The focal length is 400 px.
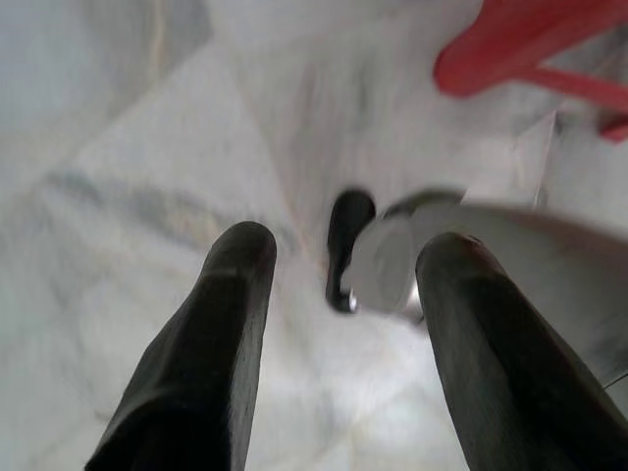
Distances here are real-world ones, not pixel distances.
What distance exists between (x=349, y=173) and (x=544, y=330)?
557 millimetres

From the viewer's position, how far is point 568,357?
0.062m

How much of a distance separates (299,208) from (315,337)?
0.209 metres

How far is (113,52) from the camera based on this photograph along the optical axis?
1.863 ft

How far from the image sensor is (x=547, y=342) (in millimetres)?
63

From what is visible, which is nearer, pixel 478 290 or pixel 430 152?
pixel 478 290

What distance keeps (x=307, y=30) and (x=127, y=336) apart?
1.782ft

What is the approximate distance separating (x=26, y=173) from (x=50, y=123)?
0.083 metres

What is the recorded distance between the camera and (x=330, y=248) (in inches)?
24.33

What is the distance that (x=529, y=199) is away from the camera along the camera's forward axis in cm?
63.8

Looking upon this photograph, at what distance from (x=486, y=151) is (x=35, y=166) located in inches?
26.82

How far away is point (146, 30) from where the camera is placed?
0.566 m

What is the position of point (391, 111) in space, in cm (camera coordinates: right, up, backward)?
(11.0, 18.4, -60.1)

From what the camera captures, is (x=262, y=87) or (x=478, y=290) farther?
(x=262, y=87)

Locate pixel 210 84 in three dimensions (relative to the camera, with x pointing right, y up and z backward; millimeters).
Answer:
(-158, 218, -582)

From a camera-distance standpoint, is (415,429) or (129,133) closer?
(129,133)

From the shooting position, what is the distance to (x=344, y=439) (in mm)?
671

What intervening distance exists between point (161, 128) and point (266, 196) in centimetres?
18.4

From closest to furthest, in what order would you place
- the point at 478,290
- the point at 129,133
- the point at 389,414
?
1. the point at 478,290
2. the point at 129,133
3. the point at 389,414

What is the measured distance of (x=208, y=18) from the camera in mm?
568

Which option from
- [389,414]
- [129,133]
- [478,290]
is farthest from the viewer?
[389,414]

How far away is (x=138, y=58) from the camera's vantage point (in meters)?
0.571

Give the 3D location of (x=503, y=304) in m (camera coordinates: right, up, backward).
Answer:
(0.032, -0.012, -0.069)
